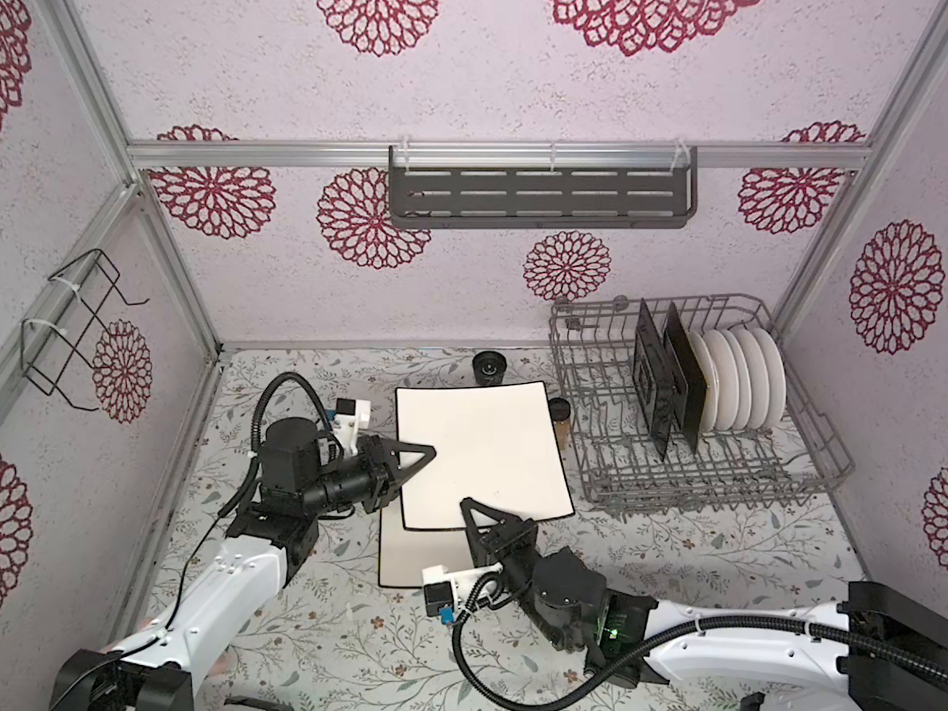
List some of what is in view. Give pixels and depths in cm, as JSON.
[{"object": "grey wire dish rack", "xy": [696, 403], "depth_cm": 95.0}, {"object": "salt grinder black lid", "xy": [485, 361], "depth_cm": 104.4}]
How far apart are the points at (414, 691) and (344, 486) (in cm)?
32.5
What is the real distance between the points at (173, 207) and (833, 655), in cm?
112.1
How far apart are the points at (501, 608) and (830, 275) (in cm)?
90.8
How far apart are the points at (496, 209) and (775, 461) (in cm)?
65.8
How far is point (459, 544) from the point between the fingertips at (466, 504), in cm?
5.3
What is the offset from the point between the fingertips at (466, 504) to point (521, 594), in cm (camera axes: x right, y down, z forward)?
6.0, 8.1, -10.2
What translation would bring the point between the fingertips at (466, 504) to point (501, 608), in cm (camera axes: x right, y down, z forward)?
3.8, 9.5, -10.3
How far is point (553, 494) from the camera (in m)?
0.74
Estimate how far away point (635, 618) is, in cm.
59.7
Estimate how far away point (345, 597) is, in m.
0.90
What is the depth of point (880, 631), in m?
0.50
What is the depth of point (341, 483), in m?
0.70
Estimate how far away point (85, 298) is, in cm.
81.4
